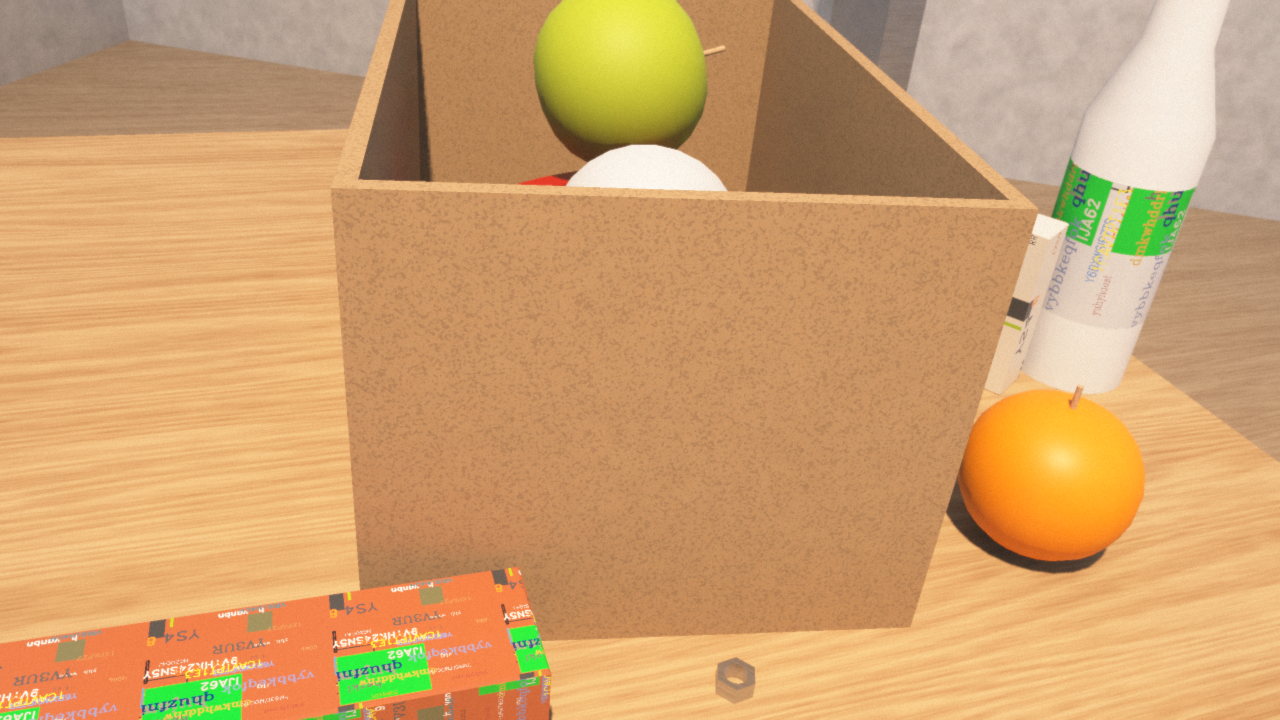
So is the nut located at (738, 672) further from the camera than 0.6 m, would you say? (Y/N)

N

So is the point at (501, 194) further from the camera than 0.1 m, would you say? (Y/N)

Y

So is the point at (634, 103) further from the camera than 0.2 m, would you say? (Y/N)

Y

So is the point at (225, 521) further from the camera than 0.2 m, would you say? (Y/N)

Y

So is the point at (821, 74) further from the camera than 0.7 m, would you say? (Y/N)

N

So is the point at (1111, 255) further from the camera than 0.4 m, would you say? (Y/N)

Y

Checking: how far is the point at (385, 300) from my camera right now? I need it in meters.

0.289 m

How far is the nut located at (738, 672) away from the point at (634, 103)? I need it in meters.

0.225 m

